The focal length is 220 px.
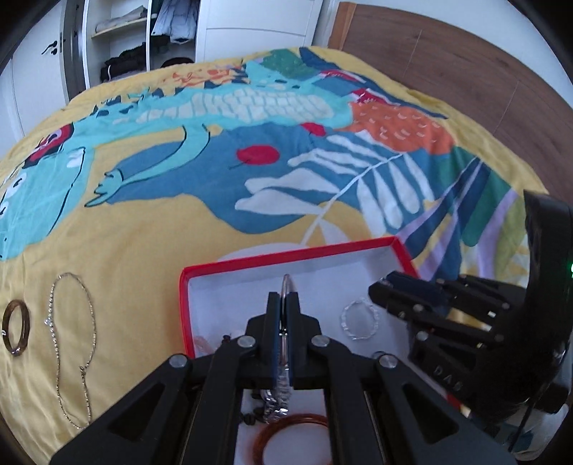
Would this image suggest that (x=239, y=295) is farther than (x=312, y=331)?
Yes

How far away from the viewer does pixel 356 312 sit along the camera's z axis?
0.19m

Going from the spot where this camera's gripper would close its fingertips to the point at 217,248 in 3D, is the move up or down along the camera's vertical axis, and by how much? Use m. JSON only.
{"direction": "up", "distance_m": 0.028}

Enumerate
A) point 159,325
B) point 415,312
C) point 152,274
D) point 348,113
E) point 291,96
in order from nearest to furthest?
1. point 415,312
2. point 159,325
3. point 152,274
4. point 348,113
5. point 291,96

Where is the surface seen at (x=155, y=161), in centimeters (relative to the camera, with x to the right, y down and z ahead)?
(-18.2, -11.4, 26.1)

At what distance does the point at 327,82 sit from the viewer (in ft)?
1.68

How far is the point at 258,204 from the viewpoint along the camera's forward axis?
0.23 meters

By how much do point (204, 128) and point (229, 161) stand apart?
0.11 metres

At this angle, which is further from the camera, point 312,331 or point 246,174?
point 246,174

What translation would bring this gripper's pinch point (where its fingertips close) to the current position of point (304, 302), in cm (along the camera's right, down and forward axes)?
(1.8, 1.9, 5.9)

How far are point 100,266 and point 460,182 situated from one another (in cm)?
54.6

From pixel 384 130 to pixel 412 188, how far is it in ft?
0.56

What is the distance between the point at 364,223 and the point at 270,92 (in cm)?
44.5

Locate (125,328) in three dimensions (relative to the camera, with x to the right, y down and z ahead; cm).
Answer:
(-13.7, 7.6, 14.4)

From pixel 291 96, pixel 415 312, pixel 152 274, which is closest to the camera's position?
pixel 415 312

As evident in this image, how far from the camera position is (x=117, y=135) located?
296 millimetres

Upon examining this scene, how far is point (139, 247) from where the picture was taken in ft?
0.61

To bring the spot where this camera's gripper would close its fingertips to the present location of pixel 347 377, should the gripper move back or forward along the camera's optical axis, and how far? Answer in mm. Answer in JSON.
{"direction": "back", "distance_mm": 71}

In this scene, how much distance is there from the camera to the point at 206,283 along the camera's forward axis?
6.69 inches

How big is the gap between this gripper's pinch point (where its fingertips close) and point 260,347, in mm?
52

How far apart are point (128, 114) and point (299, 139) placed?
412mm

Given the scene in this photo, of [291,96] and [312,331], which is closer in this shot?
[312,331]

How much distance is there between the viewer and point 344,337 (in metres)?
0.18

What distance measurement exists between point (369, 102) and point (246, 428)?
0.65 metres

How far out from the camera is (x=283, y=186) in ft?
0.82

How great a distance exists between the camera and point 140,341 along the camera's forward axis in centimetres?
14.1

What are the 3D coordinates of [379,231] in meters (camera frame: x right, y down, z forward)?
(0.115, -0.012, 0.247)
